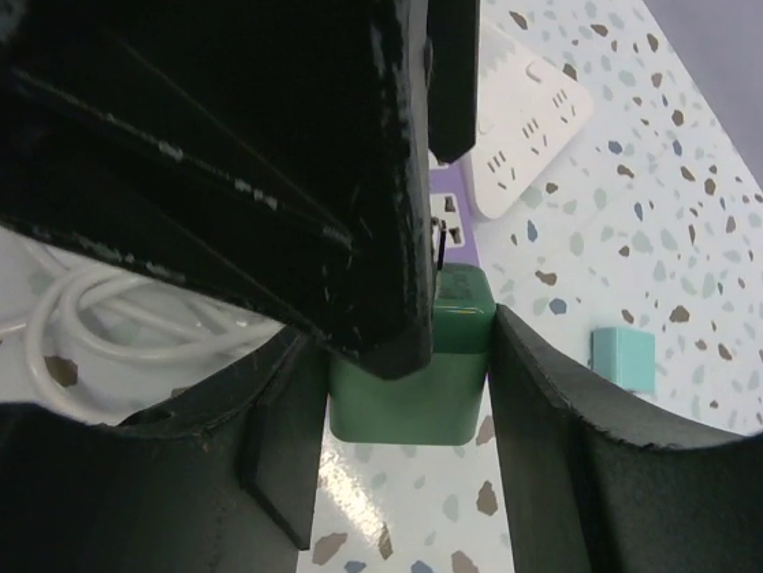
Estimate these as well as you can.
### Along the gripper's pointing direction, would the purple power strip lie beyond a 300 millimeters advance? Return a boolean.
False

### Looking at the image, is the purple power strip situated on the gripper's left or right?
right

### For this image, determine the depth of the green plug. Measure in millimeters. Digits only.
138

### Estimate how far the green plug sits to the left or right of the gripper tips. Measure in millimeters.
5 to the right

